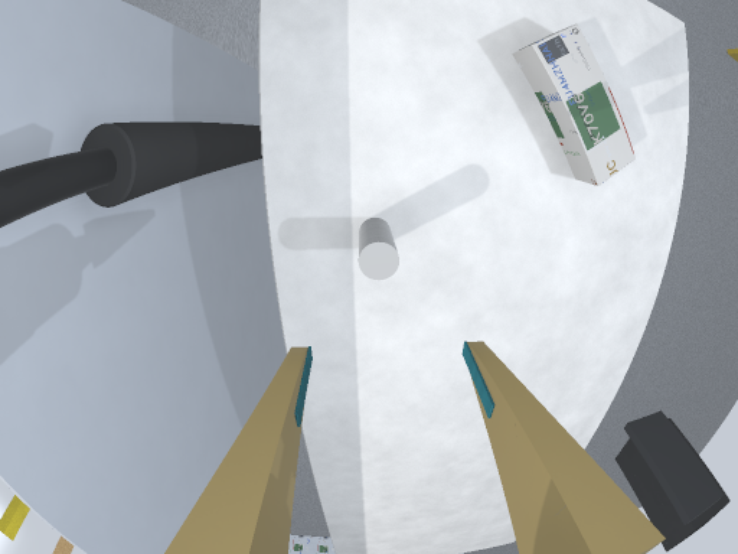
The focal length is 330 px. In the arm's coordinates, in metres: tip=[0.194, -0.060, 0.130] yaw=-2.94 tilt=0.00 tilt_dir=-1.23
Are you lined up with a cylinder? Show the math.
Cylinder: pixel (376, 250)
Spot straight below the gripper: (376, 254)
Error right in the picture ≈ 0.001 m
Error up in the picture ≈ 0.003 m
Picture right, in the arm's axes = (cos(yaw), sin(yaw)) = (cos(-2.94), sin(-2.94)) = (-0.980, -0.200)
Picture up, in the arm's axes = (-sin(yaw), cos(yaw)) = (0.200, -0.980)
Move = error right × picture right + error up × picture up = 0.001 × (-0.980, -0.200) + 0.003 × (0.200, -0.980) = (0.000, -0.003) m
Target = tip + move = (0.194, -0.060) + (0.000, -0.003) = (0.194, -0.063) m
Distance to move = √(0.000² + (-0.003)²) = 0.003 m
Lined up (within 0.02 m)? 0.003 < 0.02, so yes
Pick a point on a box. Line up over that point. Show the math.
Box: pixel (577, 104)
Spot straight below the gripper: (376, 254)
Error right in the picture ≈ 0.178 m
Error up in the picture ≈ 0.128 m
Picture right, in the arm's axes = (cos(yaw), sin(yaw)) = (cos(-2.94), sin(-2.94)) = (-0.980, -0.200)
Picture up, in the arm's axes = (-sin(yaw), cos(yaw)) = (0.200, -0.980)
Move = error right × picture right + error up × picture up = 0.178 × (-0.980, -0.200) + 0.128 × (0.200, -0.980) = (-0.149, -0.161) m
Target = tip + move = (0.194, -0.060) + (-0.149, -0.161) = (0.045, -0.221) m
Distance to move = √((-0.149)² + (-0.161)²) = 0.219 m
Lined up already (within 0.02 m)? 0.219 ≥ 0.02, so no
